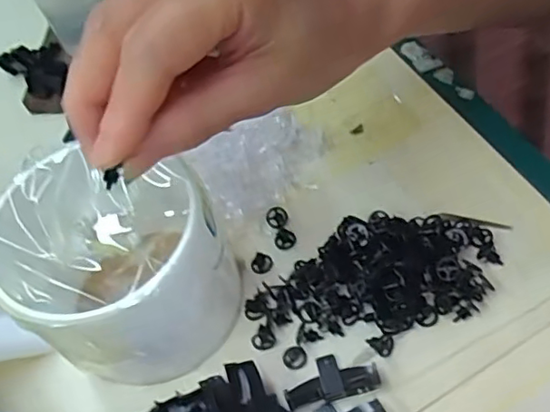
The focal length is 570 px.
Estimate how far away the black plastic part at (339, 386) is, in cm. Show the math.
Opposite edges: (284, 394), (377, 369)
Real size ~ 4.3 cm
Size in pixels = sqrt((377 - 284)**2 + (394 - 369)**2) = 96 px
Depth = focal length * real size / size in pixels = 570 * 4.3 / 96 = 25.5 cm
